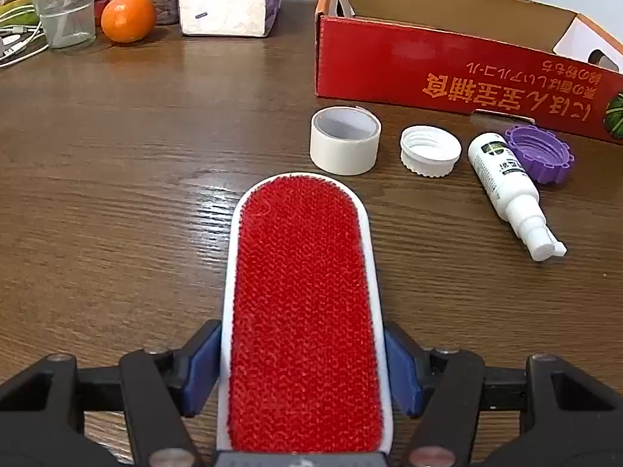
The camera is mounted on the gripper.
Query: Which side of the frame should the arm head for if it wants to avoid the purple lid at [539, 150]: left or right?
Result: Left.
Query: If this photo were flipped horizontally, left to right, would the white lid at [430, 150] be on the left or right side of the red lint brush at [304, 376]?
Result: Left.
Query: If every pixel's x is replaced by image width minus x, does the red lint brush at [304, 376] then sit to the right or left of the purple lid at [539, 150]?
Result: Right.
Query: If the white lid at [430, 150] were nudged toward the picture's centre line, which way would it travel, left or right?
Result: Left.
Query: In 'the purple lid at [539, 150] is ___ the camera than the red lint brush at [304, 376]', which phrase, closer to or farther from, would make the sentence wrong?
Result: Closer to.
